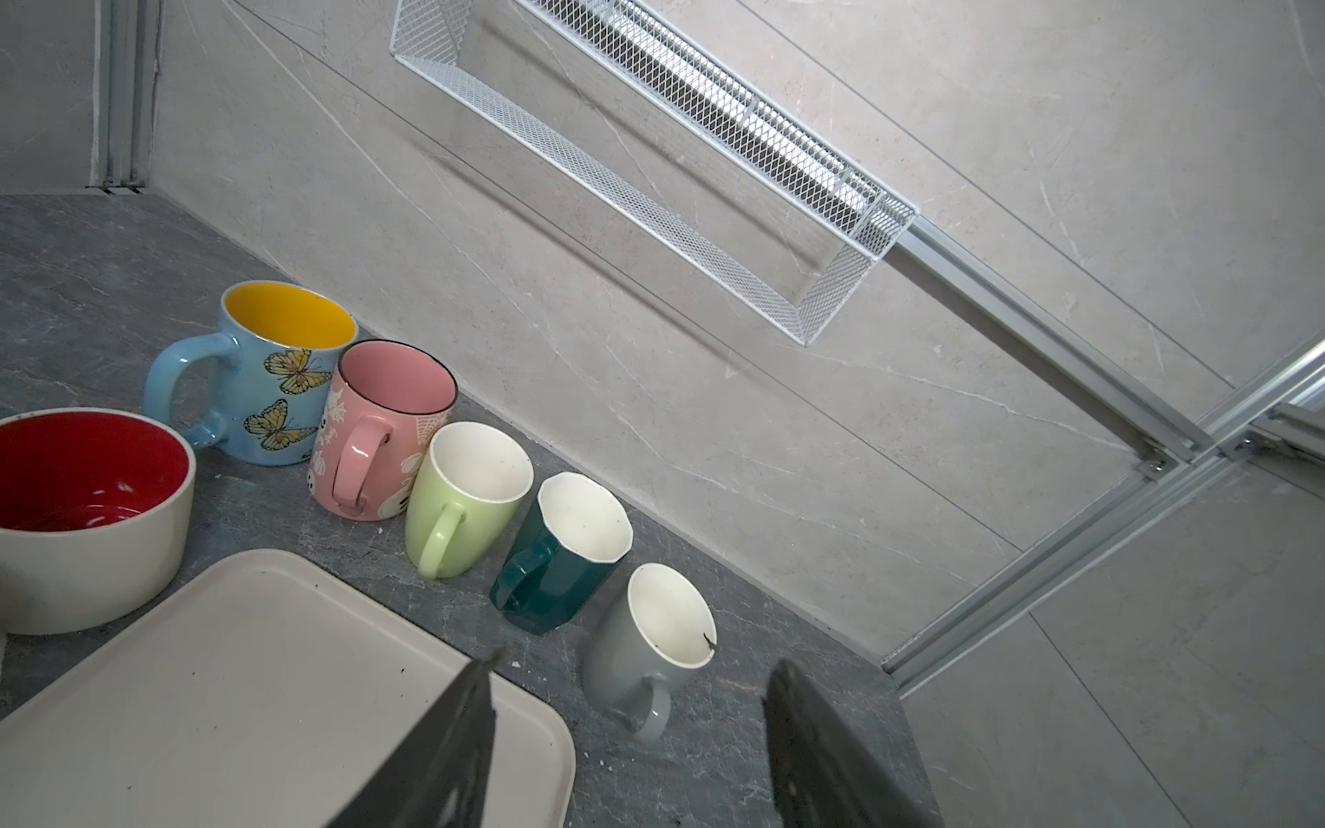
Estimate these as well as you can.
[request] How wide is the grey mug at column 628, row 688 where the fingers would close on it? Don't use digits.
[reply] Seven centimetres
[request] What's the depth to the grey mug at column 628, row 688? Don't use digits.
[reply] Thirty-four centimetres
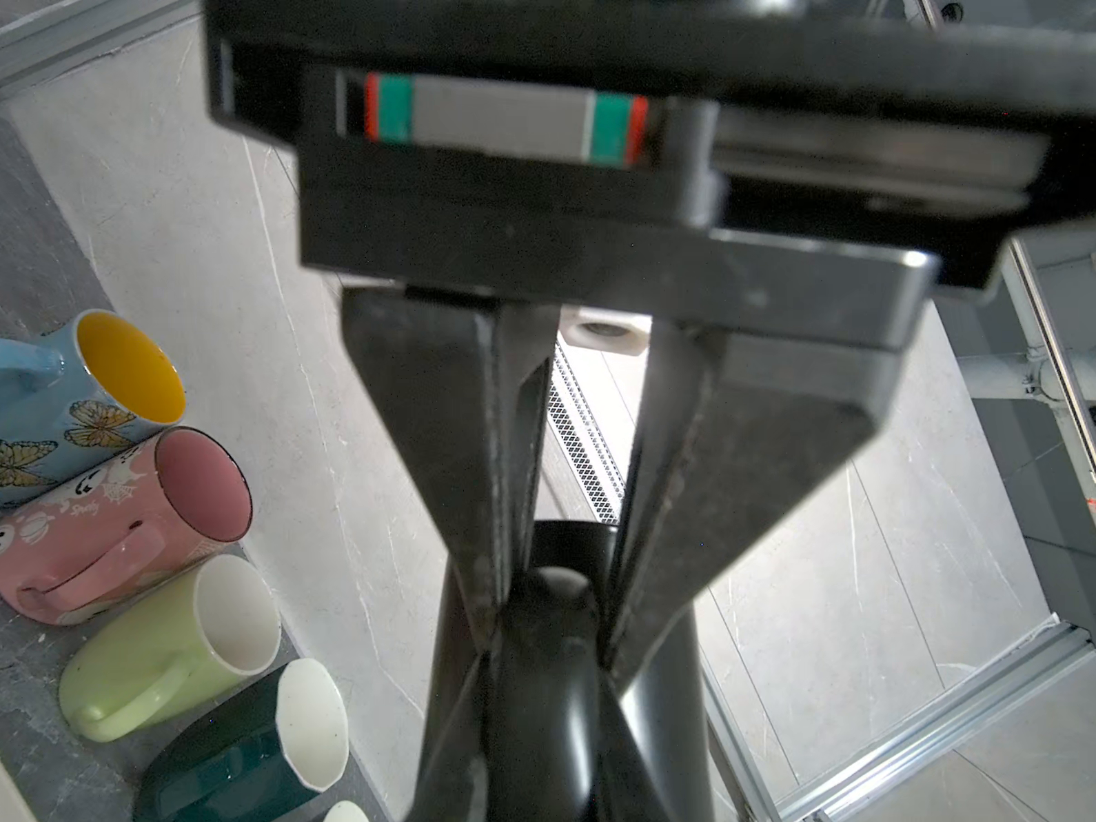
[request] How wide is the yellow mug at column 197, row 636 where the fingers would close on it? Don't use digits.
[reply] Seven centimetres
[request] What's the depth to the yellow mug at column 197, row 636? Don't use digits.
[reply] Twenty-eight centimetres
